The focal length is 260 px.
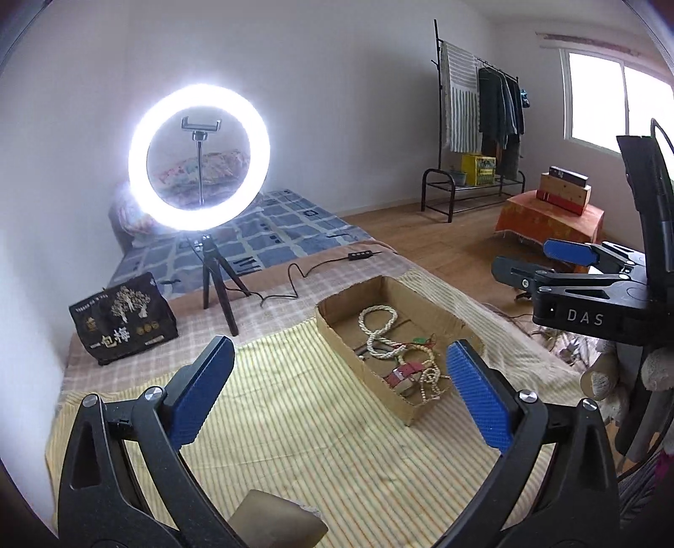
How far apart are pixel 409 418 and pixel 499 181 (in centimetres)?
287.3

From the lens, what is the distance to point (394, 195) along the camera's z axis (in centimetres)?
218.9

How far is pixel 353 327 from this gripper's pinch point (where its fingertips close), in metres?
0.36

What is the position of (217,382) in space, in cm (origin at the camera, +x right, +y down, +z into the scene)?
(-4.6, 4.5, 8.6)

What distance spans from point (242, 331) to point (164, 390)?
0.46 m

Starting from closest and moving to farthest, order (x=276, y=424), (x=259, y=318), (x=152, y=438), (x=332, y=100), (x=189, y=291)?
(x=152, y=438), (x=276, y=424), (x=259, y=318), (x=189, y=291), (x=332, y=100)

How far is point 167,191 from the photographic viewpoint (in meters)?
0.93

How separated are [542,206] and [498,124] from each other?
883mm

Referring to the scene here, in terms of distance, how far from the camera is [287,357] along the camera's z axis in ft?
1.40

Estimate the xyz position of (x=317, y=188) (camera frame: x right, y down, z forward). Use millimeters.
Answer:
(-148, -572, 1843)

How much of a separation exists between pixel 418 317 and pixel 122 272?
1.07 metres

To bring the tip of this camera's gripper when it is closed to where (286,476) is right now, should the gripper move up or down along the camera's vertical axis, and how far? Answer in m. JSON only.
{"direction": "down", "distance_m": 0.229}

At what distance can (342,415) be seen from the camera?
12.86 inches

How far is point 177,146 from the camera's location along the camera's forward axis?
3.911 ft

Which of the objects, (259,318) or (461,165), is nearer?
(259,318)

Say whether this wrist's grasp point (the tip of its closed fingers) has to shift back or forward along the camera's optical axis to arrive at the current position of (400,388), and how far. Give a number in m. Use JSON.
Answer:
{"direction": "forward", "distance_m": 0.209}

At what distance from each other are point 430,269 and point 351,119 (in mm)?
1237

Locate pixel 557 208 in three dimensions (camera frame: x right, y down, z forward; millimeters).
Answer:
(1529, -406, 1297)

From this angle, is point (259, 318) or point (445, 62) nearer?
point (259, 318)

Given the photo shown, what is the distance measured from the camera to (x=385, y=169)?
2027mm

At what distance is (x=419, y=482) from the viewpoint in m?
0.22

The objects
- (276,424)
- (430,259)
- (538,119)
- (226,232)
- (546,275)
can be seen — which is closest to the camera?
(546,275)

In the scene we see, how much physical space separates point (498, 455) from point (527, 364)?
0.19m

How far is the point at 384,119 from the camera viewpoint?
5.952 feet

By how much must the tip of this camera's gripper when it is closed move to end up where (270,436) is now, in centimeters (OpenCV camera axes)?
(-9.3, 20.0, 16.3)

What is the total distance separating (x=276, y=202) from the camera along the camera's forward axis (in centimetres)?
139.9

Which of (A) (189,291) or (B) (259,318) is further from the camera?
(A) (189,291)
